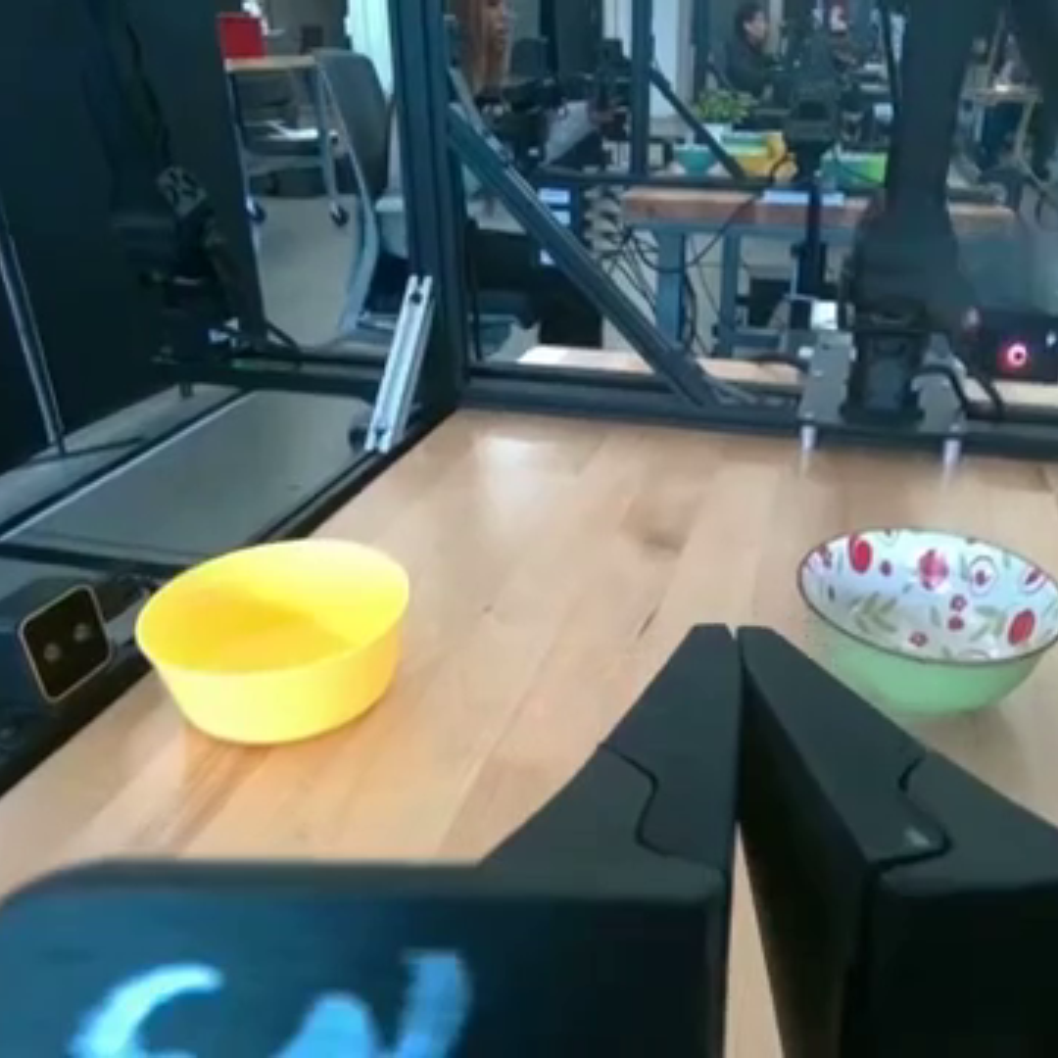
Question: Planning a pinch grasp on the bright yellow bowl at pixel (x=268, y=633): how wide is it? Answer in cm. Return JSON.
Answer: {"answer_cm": 11.0}

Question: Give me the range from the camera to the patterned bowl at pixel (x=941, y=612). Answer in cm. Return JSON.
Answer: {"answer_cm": 47.9}

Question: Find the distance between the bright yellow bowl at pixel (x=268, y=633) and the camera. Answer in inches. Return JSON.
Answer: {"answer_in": 19.1}

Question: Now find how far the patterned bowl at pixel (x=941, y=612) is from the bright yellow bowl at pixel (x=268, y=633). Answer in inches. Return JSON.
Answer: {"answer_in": 13.5}

